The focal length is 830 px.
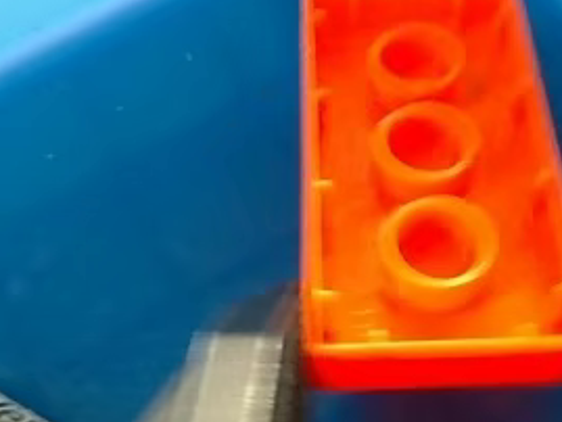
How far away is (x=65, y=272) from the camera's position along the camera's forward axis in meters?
0.136

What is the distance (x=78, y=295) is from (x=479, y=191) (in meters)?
0.066

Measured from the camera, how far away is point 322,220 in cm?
10.2

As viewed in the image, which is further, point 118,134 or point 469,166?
point 118,134

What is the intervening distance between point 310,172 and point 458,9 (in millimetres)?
35

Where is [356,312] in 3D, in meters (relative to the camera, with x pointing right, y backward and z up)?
(0.009, -0.093, -0.012)

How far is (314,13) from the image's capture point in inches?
4.72

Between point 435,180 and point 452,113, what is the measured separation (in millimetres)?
11

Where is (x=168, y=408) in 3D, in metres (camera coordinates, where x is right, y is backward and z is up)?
(-0.010, -0.072, -0.017)

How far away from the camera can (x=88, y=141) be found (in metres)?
0.147

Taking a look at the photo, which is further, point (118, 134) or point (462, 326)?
point (118, 134)

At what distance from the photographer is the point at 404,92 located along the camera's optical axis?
0.355 ft

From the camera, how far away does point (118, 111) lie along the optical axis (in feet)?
0.486

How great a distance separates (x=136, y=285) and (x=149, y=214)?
0.041 ft

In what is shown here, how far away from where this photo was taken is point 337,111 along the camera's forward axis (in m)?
0.112

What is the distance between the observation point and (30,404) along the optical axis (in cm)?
12.7

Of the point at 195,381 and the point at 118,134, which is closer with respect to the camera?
the point at 195,381

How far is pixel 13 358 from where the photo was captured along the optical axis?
13.1 cm

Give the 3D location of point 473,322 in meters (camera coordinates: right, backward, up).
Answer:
(0.022, -0.092, -0.013)

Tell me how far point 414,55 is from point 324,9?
1.5 centimetres

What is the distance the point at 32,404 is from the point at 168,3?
77 millimetres
